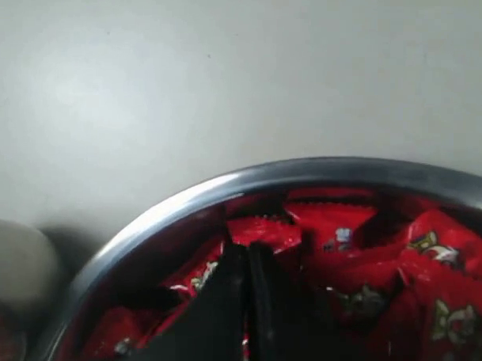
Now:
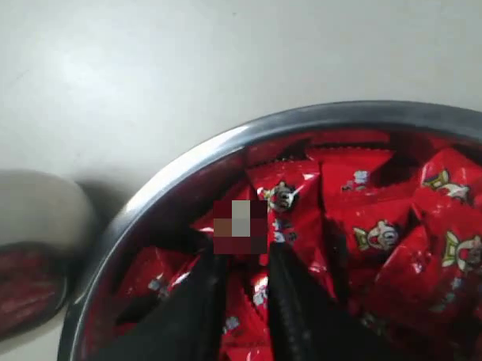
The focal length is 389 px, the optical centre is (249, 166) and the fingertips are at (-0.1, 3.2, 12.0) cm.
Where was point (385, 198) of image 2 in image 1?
[369, 260]
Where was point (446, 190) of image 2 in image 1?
[434, 252]
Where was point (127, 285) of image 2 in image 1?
[91, 348]
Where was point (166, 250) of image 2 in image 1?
[135, 310]
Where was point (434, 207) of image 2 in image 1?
[422, 272]
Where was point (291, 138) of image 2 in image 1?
[272, 192]
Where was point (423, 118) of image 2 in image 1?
[409, 179]
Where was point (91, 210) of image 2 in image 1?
[56, 261]
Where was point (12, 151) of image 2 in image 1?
out of view
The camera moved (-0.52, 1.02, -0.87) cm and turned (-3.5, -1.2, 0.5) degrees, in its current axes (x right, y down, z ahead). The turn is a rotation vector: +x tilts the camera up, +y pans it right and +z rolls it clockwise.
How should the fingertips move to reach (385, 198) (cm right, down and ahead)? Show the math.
Match in image 1: (369, 260)
Lens distortion: small
Without the rotation = (369, 260) rotated by (3.5, 1.2, -0.5) degrees = (377, 235)
Shift in y = 235 - 198 = 37 px
Pixels from centre = 235 - 166 = 69 px
Depth = (focal length * move down - pixels from centre * move ahead) / shift = (389 * 1.02 - 69 * (-0.87)) / 37 = (396.78 - (-60.03)) / 37 = 456.81 / 37 = 12.3 cm
Right of the camera = (x - centre x) * depth / focal length = (385 - 249) * 12.3 / 389 = 4.3 cm
Down from the camera = (y - centre y) * depth / focal length = (198 - 166) * 12.3 / 389 = 1.0 cm
Offset = (right, down, depth) - fingertips = (4.3, 1.0, 12.3) - (-0.1, 3.2, 12.0) = (4.4, -2.2, 0.3) cm
Would the fingertips close on that exact spot? no
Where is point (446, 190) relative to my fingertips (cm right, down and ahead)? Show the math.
Match in image 1: (434, 252)
Lens distortion: small
Without the rotation = (434, 252) rotated by (3.5, 1.2, -0.5) degrees = (443, 226)
Shift in y = 226 - 190 = 36 px
Pixels from centre = 226 - 166 = 60 px
Depth = (focal length * move down - pixels from centre * move ahead) / shift = (389 * 1.02 - 60 * (-0.87)) / 36 = (396.78 - (-52.2)) / 36 = 448.98 / 36 = 12.5 cm
Right of the camera = (x - centre x) * depth / focal length = (446 - 249) * 12.5 / 389 = 6.3 cm
Down from the camera = (y - centre y) * depth / focal length = (190 - 166) * 12.5 / 389 = 0.8 cm
Offset = (right, down, depth) - fingertips = (6.3, 0.8, 12.5) - (-0.1, 3.2, 12.0) = (6.4, -2.4, 0.5) cm
Would the fingertips close on that exact spot? no
